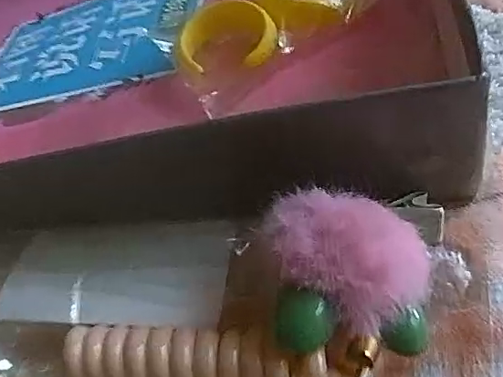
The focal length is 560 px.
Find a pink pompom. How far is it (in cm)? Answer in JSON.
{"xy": [343, 246], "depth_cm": 11.0}
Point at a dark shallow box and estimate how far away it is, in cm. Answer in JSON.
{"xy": [389, 143], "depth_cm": 12.9}
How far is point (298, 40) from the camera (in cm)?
18.6
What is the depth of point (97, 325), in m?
0.143
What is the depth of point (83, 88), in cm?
22.5
